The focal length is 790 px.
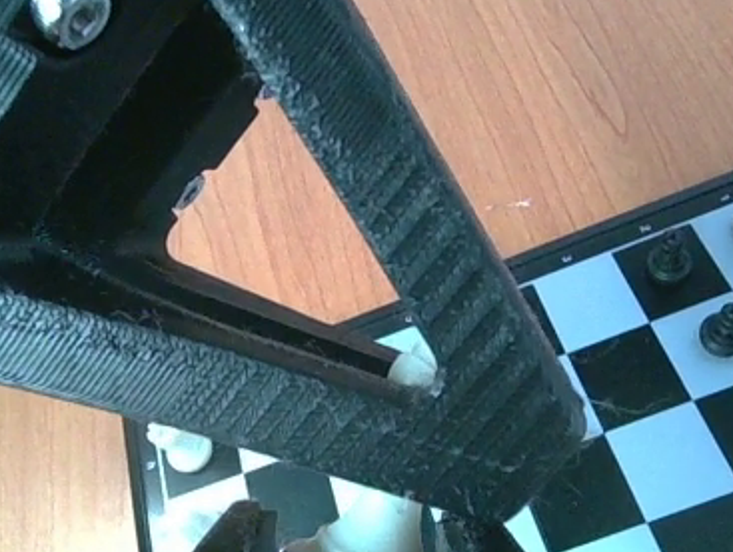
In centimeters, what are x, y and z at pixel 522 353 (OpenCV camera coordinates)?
(1.5, 0.8, 7.7)

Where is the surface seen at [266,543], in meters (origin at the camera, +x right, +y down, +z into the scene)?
(-0.010, 0.027, 0.078)

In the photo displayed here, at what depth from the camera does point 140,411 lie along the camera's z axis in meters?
0.078

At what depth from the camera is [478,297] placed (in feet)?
0.250

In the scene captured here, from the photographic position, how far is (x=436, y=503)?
81 millimetres

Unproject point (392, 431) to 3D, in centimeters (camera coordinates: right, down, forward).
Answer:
(0.3, 1.5, 7.8)

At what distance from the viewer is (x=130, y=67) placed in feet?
0.260

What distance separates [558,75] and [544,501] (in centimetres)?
20.1

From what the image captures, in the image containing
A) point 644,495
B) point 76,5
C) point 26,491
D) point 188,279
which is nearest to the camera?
point 76,5

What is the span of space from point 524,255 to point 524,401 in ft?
0.780

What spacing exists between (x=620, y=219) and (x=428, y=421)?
0.250 m

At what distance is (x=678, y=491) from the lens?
255mm

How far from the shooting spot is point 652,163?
333mm

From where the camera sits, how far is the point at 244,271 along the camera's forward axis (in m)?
0.358

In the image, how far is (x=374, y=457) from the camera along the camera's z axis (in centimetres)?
7.9

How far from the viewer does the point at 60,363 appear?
0.075 m

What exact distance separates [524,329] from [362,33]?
3.2 centimetres

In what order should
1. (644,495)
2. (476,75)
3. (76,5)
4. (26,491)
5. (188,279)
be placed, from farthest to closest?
(476,75)
(26,491)
(644,495)
(188,279)
(76,5)

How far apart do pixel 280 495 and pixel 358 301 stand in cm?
9.0

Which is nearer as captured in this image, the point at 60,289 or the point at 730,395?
the point at 60,289

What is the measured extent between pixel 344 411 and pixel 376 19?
1.213 ft

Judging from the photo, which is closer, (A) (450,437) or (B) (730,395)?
(A) (450,437)

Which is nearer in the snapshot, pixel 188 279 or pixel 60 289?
pixel 60 289
